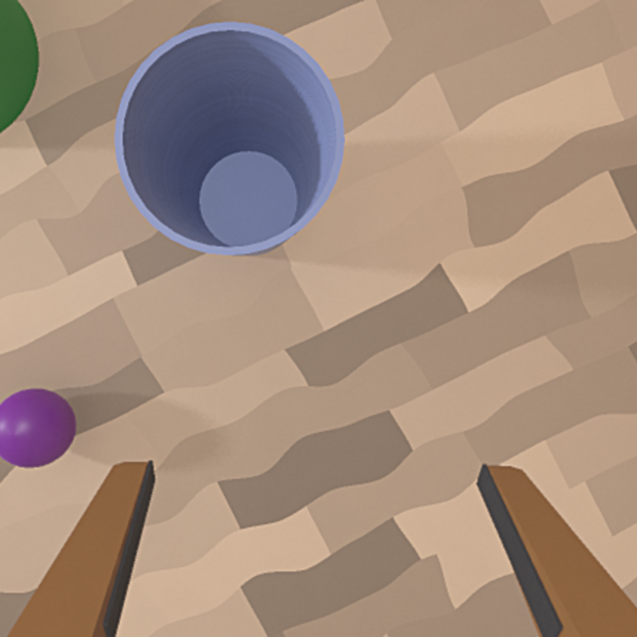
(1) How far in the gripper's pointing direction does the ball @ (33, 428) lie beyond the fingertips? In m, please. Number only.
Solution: 0.125
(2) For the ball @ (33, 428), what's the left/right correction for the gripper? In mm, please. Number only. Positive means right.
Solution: -131
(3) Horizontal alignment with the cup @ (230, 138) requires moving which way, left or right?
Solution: left
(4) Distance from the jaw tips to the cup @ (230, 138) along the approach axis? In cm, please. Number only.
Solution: 21.6
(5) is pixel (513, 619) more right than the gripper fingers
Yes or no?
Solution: Yes.
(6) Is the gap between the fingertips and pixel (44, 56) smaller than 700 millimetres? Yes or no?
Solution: Yes.
